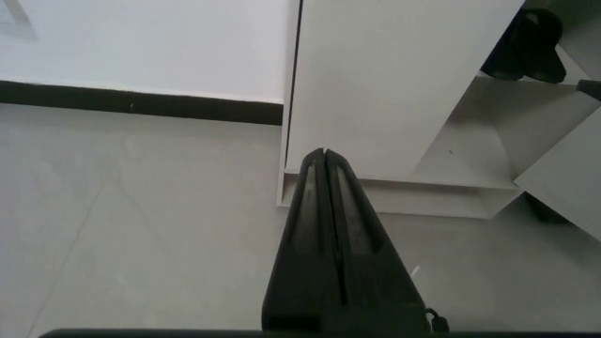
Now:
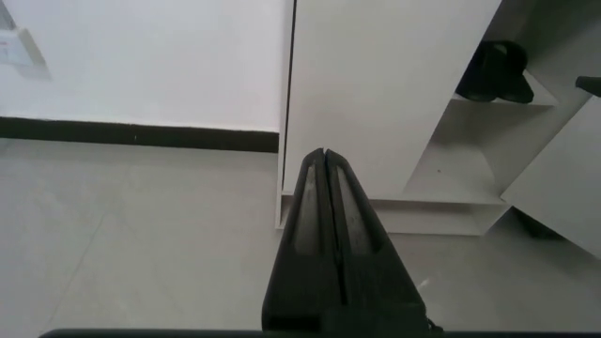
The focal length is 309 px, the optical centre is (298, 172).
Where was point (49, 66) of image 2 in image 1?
[34, 24]
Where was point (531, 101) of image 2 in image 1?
[562, 81]
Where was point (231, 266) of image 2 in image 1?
[231, 243]
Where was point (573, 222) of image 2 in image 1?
[589, 212]
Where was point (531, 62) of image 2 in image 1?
[566, 35]
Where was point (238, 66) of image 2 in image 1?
[241, 30]
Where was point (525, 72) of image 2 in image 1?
[557, 47]
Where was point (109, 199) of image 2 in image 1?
[106, 171]
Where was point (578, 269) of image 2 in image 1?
[585, 256]
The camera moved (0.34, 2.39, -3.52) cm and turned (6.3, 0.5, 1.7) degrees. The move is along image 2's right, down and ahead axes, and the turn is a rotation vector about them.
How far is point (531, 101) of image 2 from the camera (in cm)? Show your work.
In image 1: (562, 81)
Lens distortion: small
Without the rotation = (562, 81) rotated by (-6.3, -0.5, -1.7) degrees = (548, 110)
Shift in x = 548 - 531 = 17 px
Pixels from centre = 548 - 298 = 250 px
Depth = (focal length × move right - pixels from centre × move ahead) / shift = (309 × 0.34 - 250 × (-3.52)) / 17 = (105.06 - (-880)) / 17 = 985.06 / 17 = 57.9 cm
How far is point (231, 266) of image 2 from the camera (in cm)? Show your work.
In image 1: (231, 243)
Lens distortion: small
Without the rotation = (231, 243) rotated by (-6.3, -0.5, -1.7) degrees = (229, 282)
Shift in y = 282 - 266 = 16 px
Pixels from centre = 282 - 172 = 110 px
Depth = (focal length × move down - pixels from centre × move ahead) / shift = (309 × 2.39 - 110 × (-3.52)) / 16 = (738.51 - (-387.2)) / 16 = 1125.71 / 16 = 70.4 cm
